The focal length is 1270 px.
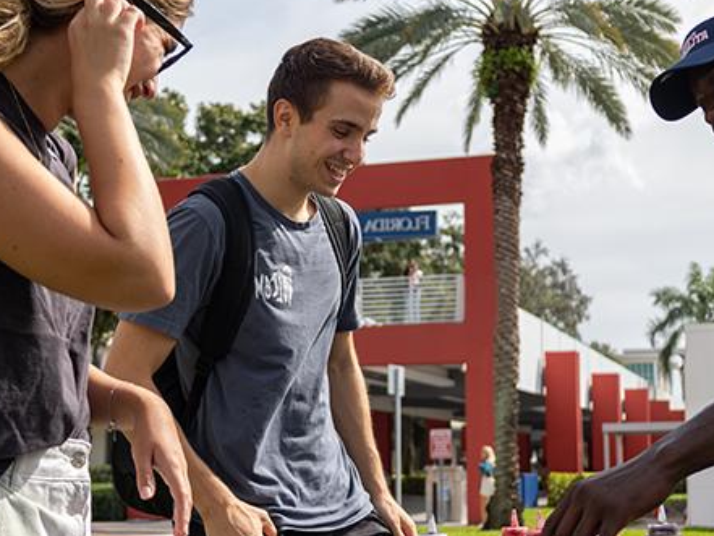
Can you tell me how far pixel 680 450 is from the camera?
1.77 metres

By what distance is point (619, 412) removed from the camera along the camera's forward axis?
42139 mm

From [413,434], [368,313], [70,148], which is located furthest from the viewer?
[413,434]

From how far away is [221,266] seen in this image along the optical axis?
3168mm

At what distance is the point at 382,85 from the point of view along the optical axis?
3515 mm

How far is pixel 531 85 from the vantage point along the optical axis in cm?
2148

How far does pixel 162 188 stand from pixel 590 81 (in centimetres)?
913

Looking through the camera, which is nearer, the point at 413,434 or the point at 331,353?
the point at 331,353

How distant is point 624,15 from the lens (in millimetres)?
20160

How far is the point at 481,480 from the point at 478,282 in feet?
12.1

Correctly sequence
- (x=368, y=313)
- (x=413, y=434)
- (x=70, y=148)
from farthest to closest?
1. (x=413, y=434)
2. (x=368, y=313)
3. (x=70, y=148)

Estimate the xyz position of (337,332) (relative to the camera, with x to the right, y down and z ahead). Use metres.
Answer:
(-0.06, 0.19, 3.76)

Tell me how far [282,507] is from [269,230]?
716 mm

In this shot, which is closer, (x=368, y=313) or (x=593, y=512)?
(x=593, y=512)

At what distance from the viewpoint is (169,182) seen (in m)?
25.7

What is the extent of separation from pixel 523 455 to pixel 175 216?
4792 centimetres

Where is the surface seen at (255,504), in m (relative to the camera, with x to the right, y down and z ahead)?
(-0.24, 0.57, 3.04)

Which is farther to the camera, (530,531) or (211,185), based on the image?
(211,185)

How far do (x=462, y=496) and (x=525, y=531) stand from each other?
2483 cm

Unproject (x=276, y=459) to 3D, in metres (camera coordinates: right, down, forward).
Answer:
(-0.20, 0.47, 3.12)

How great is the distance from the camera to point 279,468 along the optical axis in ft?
10.2

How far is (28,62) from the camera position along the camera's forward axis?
1.92m

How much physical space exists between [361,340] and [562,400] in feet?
38.1
